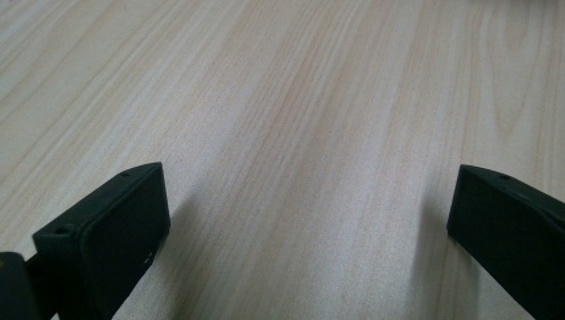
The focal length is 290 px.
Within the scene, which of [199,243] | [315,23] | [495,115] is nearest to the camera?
[199,243]

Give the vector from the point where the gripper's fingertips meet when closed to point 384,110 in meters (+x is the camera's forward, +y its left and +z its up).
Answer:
(0.003, -0.031, 0.028)

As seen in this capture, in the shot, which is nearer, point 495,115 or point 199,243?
point 199,243

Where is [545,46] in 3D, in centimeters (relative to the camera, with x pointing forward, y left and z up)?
(13.4, -12.2, 5.3)

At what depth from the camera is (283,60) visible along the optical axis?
0.128 metres

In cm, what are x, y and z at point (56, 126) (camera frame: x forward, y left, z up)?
(11.3, 8.9, 1.4)

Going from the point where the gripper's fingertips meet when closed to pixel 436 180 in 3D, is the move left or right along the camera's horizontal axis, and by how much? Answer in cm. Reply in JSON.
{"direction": "right", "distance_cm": 4.5}

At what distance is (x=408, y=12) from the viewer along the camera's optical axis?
0.471 feet

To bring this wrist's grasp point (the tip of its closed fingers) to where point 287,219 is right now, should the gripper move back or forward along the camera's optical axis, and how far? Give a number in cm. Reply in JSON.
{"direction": "back", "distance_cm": 1.7}

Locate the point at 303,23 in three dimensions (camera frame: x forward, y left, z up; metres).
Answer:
(0.139, -0.010, 0.066)

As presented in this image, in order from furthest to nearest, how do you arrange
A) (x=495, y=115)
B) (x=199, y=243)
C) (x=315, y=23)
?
(x=315, y=23) > (x=495, y=115) > (x=199, y=243)

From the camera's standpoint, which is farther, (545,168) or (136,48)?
(136,48)

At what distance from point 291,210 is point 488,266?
5.6 centimetres

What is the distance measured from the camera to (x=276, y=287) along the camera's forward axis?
0.087 meters

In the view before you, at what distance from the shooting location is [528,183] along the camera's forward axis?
10.3 centimetres

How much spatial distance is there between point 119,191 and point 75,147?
0.059 metres

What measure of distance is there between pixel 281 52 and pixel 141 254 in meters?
0.099

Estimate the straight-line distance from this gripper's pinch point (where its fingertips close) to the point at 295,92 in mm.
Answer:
36

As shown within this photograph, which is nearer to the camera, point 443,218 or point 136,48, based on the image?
point 443,218

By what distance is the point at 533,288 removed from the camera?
0.199 ft

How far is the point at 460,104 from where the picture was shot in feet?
0.387

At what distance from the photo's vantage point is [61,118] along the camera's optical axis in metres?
0.115

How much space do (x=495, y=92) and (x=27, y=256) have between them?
182 mm

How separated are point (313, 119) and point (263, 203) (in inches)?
1.54

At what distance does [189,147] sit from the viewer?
0.356 feet

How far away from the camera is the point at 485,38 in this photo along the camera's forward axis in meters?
0.136

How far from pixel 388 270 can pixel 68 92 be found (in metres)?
0.141
